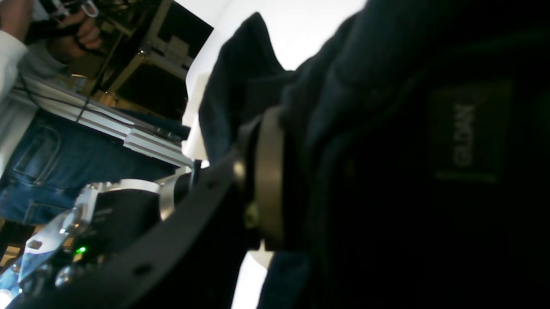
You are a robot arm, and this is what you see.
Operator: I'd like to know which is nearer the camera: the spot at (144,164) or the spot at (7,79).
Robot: The spot at (7,79)
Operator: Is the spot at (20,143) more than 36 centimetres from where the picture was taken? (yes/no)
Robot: Yes
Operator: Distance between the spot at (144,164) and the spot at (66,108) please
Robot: 23.0 centimetres
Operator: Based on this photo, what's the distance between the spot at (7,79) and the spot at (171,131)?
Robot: 37.8 centimetres
